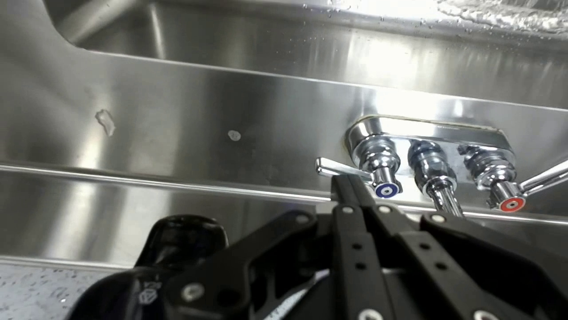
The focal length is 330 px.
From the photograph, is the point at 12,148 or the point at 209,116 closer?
the point at 209,116

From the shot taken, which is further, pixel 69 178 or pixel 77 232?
pixel 69 178

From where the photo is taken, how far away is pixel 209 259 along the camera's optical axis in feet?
0.32

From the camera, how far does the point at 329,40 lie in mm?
332

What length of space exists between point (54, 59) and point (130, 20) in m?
0.07

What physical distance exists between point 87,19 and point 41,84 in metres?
0.07

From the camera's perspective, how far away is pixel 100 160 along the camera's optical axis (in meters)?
0.33

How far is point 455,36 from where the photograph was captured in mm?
378

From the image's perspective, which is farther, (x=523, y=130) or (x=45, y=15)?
(x=523, y=130)

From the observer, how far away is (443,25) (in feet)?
1.25

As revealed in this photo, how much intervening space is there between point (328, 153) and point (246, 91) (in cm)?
10.1

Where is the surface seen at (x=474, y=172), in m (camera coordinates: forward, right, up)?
(0.289, 0.167, -0.010)

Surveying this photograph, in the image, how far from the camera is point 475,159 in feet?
0.95

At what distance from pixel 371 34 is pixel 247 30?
5.32 inches

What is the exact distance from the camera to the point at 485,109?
28.0 cm

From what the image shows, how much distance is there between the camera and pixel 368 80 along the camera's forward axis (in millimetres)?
296

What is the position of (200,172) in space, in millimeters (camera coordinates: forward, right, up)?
(338, -89, -11)

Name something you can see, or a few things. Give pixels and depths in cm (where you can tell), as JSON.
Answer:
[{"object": "tubular chrome spout", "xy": [446, 199], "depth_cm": 26.9}, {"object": "black dispenser", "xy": [146, 276]}]
